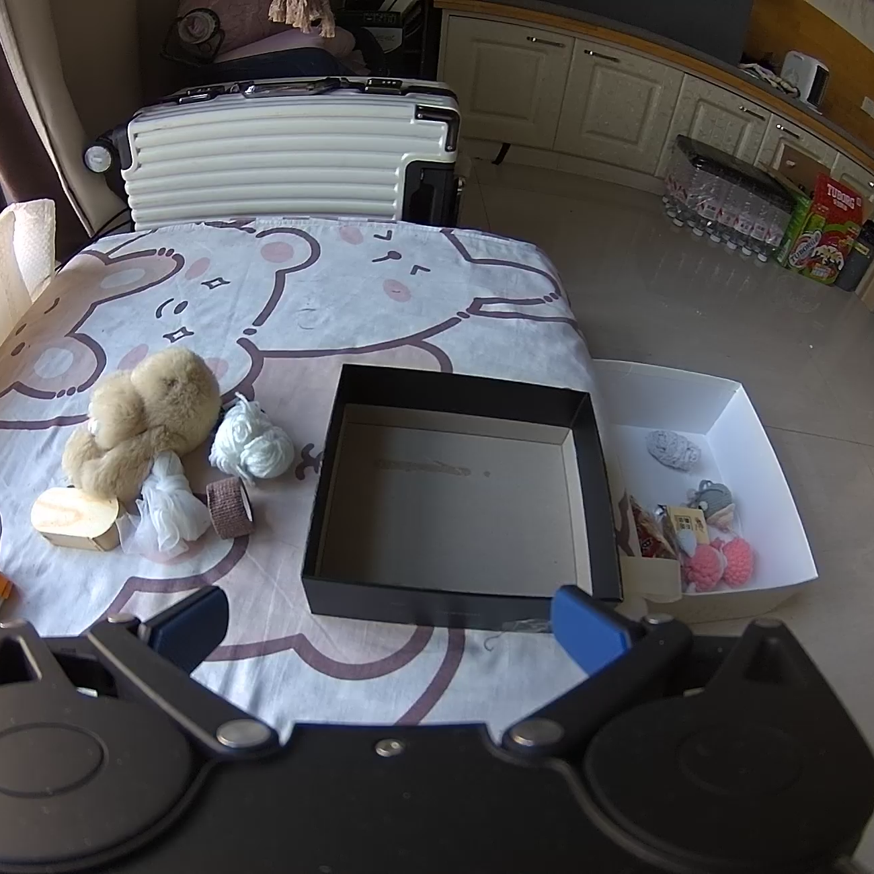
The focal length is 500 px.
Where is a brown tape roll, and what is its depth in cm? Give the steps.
Pixel: (230, 508)
Edges: (219, 480), (238, 538)
Span in the image = √((238 − 219)² + (538 − 480)²) = 61 px
Actual span ≈ 4.4 cm
Distance = focal length × actual span ÷ span in the image = 500 × 4.4 ÷ 61 = 36.1 cm
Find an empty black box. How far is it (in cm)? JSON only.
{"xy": [458, 491], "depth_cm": 39.8}
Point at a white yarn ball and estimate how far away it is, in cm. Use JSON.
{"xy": [253, 444], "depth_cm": 36.2}
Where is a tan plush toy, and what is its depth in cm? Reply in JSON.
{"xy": [146, 421], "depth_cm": 35.7}
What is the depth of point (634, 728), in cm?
5.3
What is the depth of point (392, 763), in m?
0.051
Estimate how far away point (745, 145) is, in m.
1.059
